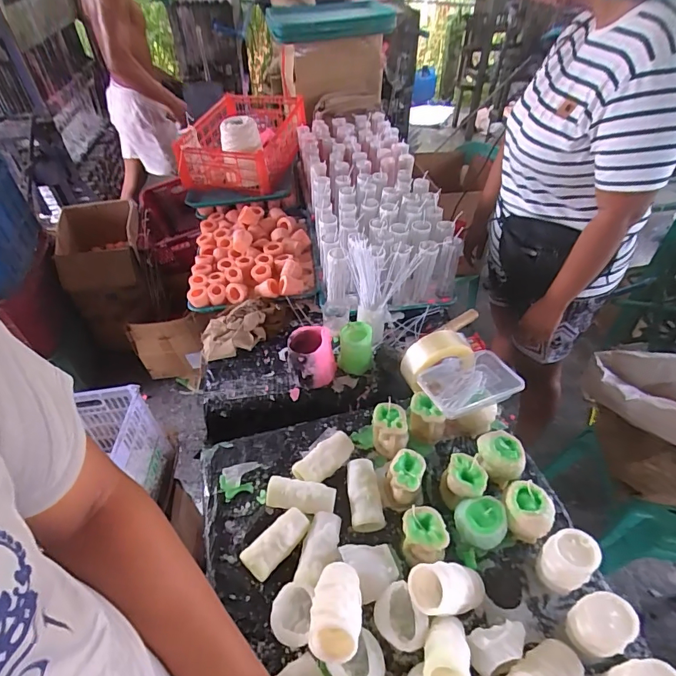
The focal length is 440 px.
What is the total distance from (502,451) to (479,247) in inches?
30.90

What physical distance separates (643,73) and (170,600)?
1048 millimetres

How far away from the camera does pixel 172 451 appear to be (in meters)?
1.11

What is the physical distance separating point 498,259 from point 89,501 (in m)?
1.11

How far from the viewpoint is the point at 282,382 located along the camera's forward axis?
0.93m

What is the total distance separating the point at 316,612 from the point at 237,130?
4.052 ft

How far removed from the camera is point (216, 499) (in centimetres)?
73.9

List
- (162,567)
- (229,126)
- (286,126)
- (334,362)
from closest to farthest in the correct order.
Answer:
(162,567), (334,362), (229,126), (286,126)

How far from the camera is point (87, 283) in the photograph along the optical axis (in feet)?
5.40

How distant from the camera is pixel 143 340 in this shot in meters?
1.61

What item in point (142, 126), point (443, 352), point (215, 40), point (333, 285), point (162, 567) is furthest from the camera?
point (215, 40)

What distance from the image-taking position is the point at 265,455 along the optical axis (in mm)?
808

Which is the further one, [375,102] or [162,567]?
[375,102]

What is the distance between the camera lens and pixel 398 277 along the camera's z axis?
3.114 feet

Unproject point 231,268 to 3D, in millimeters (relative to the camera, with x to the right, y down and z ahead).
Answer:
(-276, -177, 1121)

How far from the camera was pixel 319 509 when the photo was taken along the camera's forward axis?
70.5 centimetres

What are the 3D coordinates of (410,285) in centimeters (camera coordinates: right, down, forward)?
(16.7, -12.2, 104.6)

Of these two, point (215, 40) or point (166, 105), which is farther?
point (215, 40)

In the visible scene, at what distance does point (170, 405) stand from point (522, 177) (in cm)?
142.0

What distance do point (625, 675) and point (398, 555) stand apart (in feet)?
0.98

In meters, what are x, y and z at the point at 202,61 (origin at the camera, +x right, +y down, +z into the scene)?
(-0.624, -1.261, 2.027)

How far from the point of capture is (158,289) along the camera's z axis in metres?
1.76
